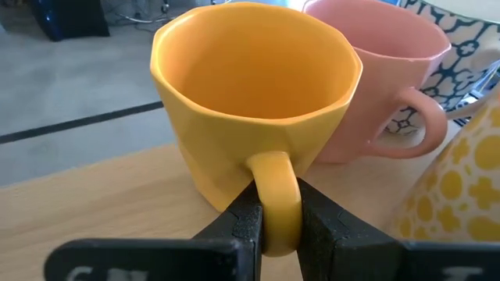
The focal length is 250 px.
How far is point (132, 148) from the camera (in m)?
1.369
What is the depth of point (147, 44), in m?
2.126
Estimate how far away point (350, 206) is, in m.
0.178
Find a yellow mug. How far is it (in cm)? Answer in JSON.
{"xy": [255, 67], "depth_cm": 14.7}
